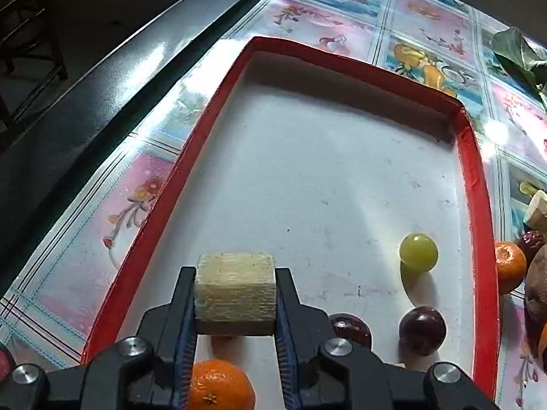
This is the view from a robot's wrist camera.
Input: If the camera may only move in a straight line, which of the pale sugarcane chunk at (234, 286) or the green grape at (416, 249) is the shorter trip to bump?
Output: The pale sugarcane chunk
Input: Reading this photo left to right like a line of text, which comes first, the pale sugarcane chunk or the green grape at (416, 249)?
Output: The pale sugarcane chunk
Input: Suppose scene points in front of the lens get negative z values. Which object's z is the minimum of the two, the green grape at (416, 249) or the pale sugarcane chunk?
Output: The green grape
